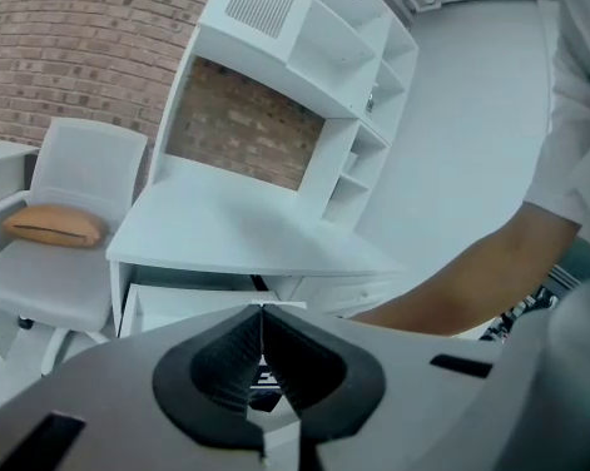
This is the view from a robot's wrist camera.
Prompt: Which is the more faraway one, the white worktop @ (238, 229) or pixel (320, 239)?
Response: The farther one is pixel (320, 239).

Prompt: Which is the more faraway one, pixel (125, 268) or pixel (103, 87)?
Response: The farther one is pixel (103, 87).

Prompt: Which is the more faraway one, pixel (159, 93) or pixel (321, 78)?
Response: The farther one is pixel (321, 78).

Prompt: Which is the more faraway one, pixel (357, 247) or pixel (224, 231)?
Response: The farther one is pixel (357, 247).

Prompt: I'm wondering how far pixel (224, 231) is from the white worktop @ (238, 229). No need to be exact.
Response: The distance is about 0.04 meters.

